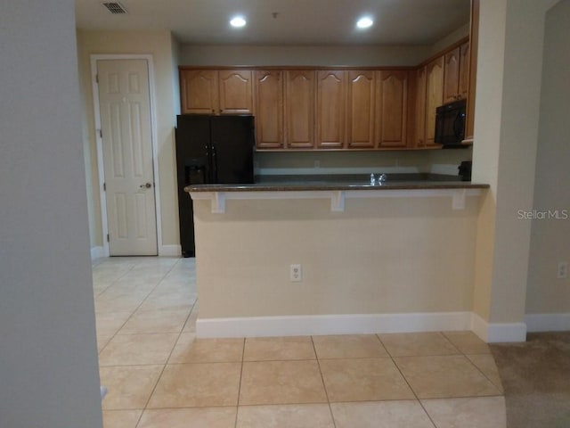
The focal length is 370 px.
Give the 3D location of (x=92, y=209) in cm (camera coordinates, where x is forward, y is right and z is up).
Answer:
(467, -246, 5)

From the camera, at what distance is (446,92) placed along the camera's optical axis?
4148 mm

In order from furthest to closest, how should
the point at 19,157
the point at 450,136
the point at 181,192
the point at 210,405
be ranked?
the point at 181,192 → the point at 450,136 → the point at 210,405 → the point at 19,157

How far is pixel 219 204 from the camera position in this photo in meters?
2.37

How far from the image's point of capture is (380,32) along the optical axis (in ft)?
15.0

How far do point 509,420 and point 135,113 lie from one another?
4.64 meters

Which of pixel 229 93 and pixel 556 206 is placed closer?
pixel 556 206

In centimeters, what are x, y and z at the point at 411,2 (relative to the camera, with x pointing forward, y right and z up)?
(365, 127, 211)

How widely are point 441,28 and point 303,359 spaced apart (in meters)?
4.21

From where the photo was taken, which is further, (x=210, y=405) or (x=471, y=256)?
(x=471, y=256)

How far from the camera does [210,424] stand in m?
1.67

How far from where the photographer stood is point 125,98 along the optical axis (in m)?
4.55

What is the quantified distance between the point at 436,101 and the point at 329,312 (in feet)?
10.3

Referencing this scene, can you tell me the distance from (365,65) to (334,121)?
38.3 inches

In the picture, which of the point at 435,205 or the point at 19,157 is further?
the point at 435,205

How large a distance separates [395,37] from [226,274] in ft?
13.1

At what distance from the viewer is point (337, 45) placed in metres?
5.11

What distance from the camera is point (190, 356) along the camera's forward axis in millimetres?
2285

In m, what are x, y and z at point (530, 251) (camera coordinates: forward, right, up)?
(2.53, 1.70, -0.26)

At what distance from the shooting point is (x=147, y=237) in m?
4.77

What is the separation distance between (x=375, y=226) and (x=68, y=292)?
2.06 meters

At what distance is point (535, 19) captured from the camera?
7.20ft

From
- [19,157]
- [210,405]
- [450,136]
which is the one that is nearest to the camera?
[19,157]
